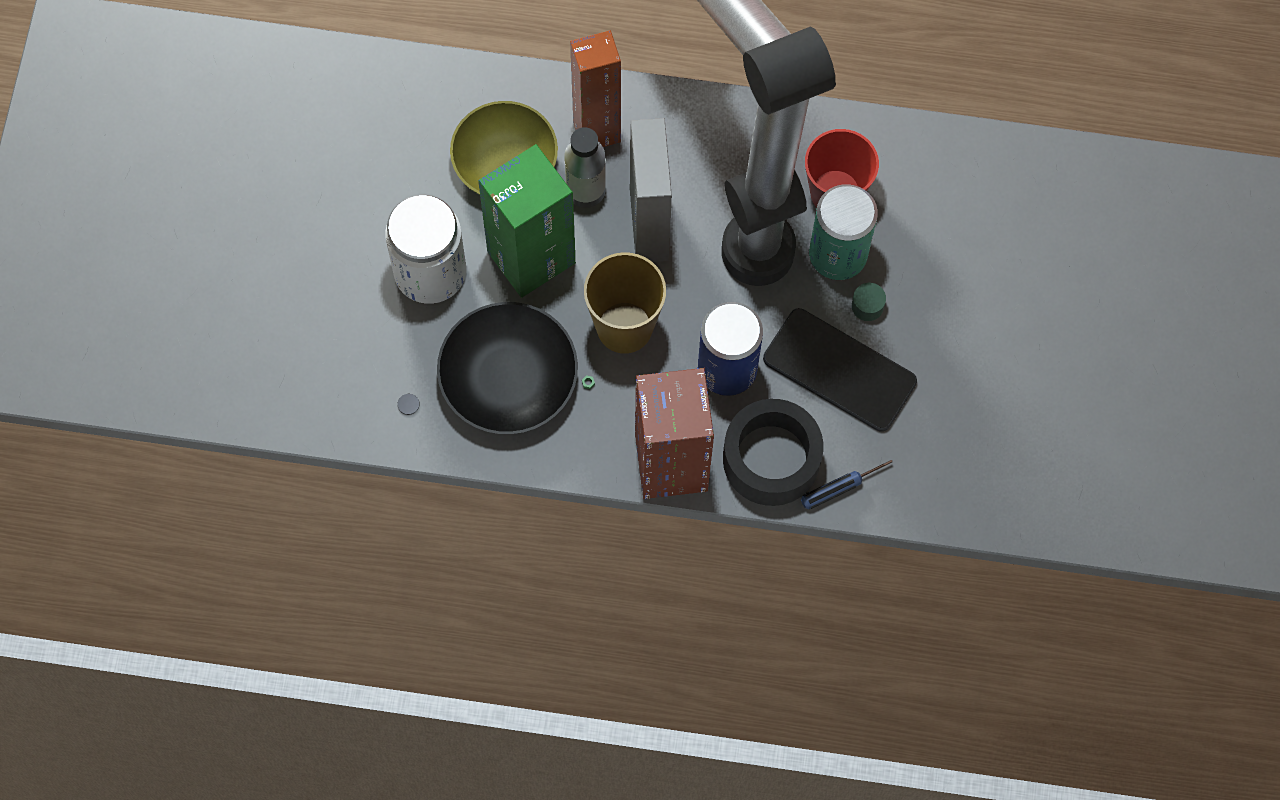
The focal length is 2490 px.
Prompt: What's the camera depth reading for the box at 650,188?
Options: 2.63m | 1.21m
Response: 2.63m

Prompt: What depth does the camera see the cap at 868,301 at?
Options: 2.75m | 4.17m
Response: 2.75m

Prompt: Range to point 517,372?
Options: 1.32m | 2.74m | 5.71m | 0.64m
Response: 2.74m

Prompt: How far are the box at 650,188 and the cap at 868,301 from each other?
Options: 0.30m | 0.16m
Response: 0.30m

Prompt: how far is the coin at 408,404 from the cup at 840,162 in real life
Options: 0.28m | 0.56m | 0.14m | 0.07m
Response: 0.56m

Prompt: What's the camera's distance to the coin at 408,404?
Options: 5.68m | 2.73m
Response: 2.73m

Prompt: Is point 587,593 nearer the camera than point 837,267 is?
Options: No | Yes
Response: No

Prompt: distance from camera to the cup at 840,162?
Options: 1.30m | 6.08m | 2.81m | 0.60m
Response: 2.81m

